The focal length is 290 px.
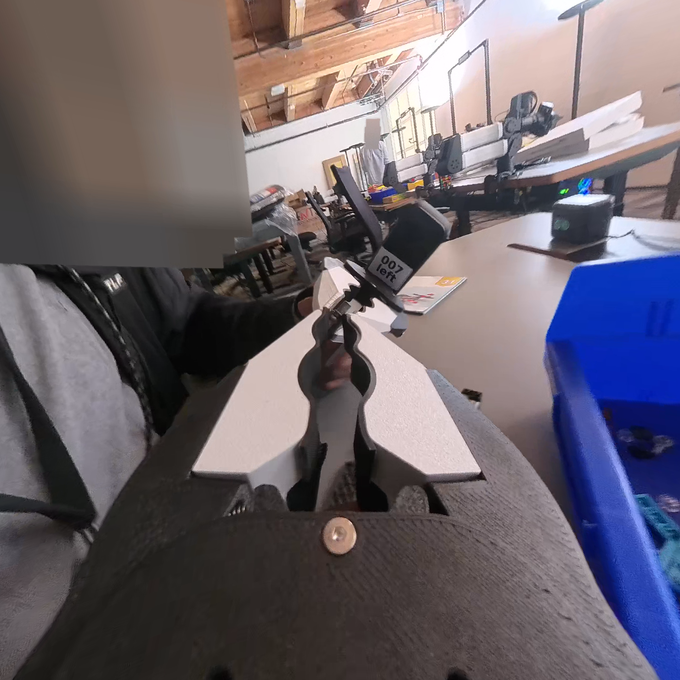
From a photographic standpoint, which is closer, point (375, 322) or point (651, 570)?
point (651, 570)

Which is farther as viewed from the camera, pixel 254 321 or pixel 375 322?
pixel 254 321

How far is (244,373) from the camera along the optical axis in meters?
0.092

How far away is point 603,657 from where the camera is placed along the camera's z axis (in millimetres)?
41

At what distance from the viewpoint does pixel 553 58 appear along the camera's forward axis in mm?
3302

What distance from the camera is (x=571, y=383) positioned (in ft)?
0.549

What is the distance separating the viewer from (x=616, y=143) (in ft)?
3.805

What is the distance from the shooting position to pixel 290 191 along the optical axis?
1.745 meters

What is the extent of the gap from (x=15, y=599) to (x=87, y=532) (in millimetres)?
36

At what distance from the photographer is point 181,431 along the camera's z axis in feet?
0.239

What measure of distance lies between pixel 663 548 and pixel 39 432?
1.086 feet

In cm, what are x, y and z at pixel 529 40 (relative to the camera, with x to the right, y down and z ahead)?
(228.9, -361.5, 344.4)

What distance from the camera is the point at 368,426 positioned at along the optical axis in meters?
0.076

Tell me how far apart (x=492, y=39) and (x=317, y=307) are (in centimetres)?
580.2

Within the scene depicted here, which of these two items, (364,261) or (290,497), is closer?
(290,497)

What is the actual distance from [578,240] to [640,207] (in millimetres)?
3593

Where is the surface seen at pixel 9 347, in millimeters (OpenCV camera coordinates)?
(-194, 5, 167)

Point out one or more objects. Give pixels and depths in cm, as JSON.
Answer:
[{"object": "booklet", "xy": [430, 294], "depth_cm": 45.1}, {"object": "black box", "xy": [581, 217], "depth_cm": 43.6}]
